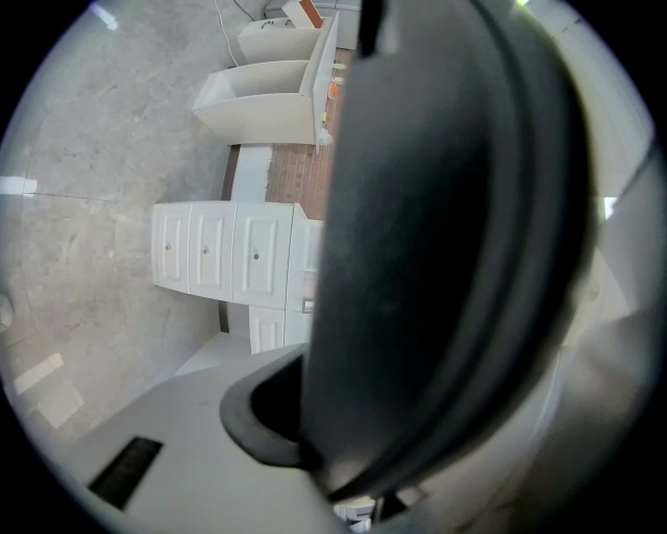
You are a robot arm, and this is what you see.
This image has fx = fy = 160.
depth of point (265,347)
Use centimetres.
58.6 centimetres.
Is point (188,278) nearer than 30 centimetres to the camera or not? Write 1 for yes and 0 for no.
0
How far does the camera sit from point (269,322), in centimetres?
56.9 centimetres.
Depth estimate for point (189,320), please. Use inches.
31.9 inches.
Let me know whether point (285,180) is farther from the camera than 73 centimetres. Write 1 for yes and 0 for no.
1
